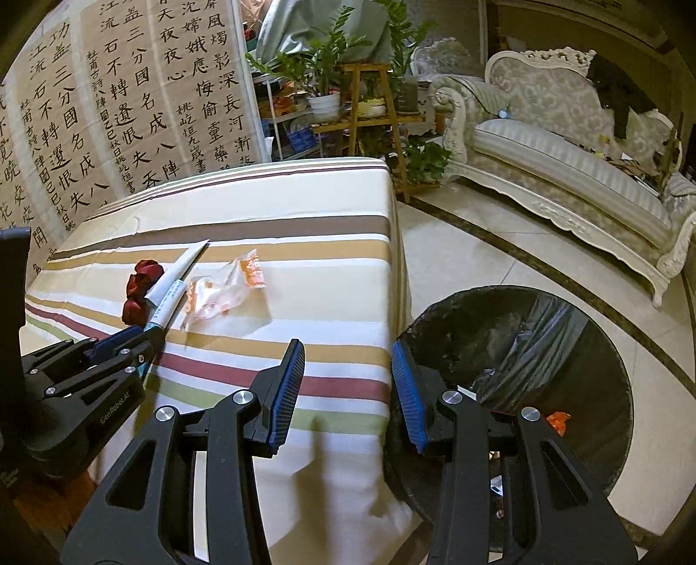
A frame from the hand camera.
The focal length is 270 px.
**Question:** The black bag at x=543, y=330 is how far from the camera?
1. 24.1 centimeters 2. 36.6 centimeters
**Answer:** 1

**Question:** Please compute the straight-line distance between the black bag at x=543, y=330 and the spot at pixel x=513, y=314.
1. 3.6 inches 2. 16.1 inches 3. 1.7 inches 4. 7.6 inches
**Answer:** 3

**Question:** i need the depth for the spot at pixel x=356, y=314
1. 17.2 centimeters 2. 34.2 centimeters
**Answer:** 1

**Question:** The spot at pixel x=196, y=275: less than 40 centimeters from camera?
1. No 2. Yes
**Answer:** 2

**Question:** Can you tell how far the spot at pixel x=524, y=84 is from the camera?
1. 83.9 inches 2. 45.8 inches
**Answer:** 2

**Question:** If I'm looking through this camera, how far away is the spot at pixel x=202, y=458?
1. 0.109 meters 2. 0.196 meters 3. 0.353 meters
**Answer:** 1

